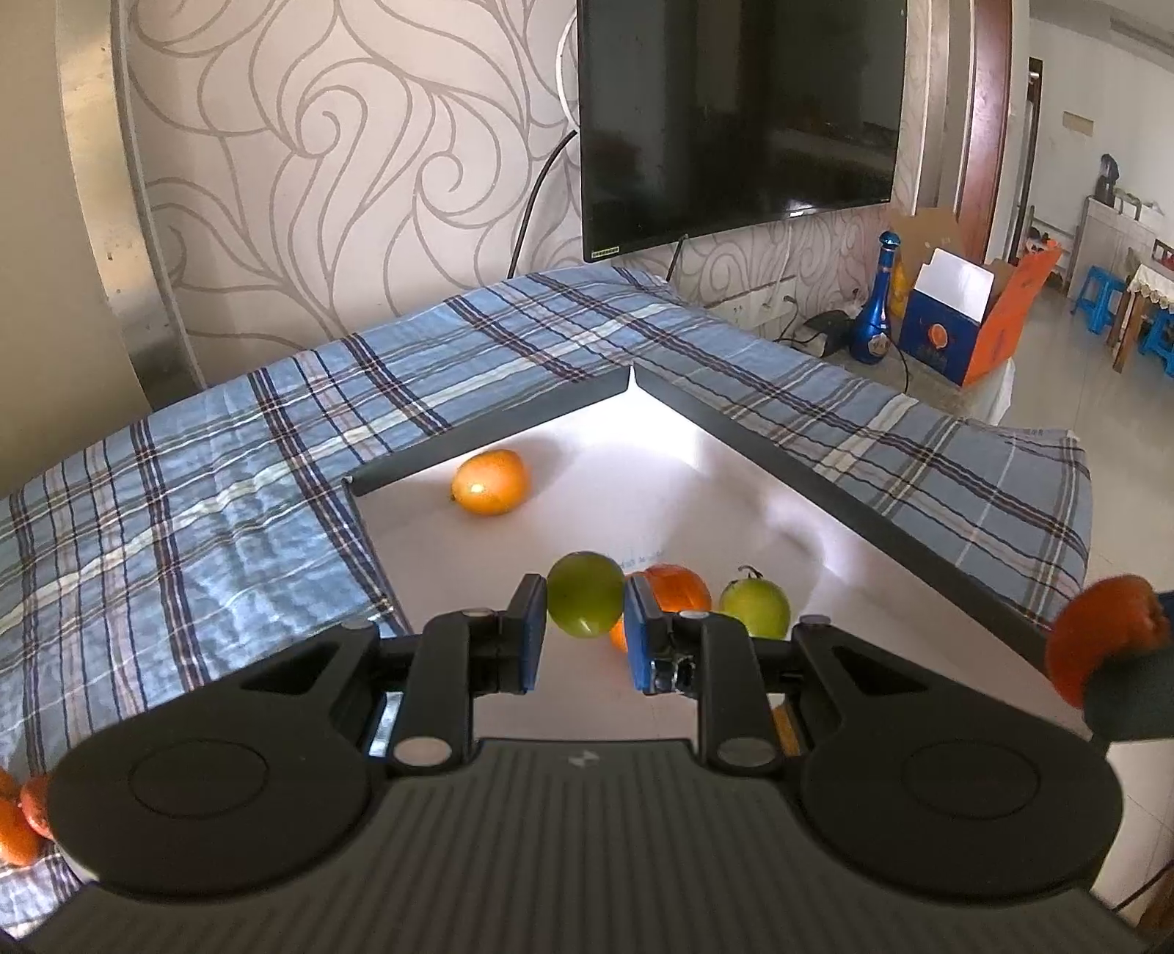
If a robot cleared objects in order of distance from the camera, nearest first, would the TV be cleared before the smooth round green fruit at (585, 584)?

No

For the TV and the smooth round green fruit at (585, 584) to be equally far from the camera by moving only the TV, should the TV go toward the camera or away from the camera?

Toward the camera

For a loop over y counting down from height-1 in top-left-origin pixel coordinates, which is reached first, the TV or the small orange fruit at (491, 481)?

The small orange fruit

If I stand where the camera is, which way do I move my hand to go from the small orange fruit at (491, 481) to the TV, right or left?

Right

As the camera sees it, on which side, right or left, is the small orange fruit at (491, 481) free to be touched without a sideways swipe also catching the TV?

Left

